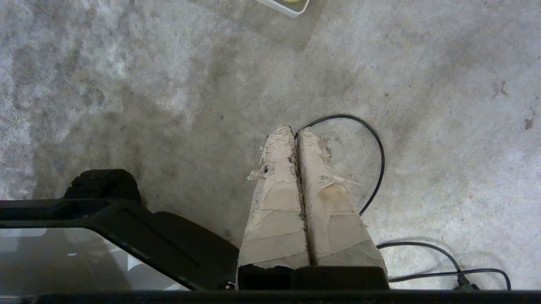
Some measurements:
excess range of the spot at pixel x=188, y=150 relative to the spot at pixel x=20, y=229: 24.3 cm
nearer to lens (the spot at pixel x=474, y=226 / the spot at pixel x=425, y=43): The spot at pixel x=425, y=43
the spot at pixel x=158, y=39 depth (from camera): 48.7 cm
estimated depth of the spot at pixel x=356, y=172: 52.1 cm
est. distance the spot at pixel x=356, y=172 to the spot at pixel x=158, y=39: 44.2 cm
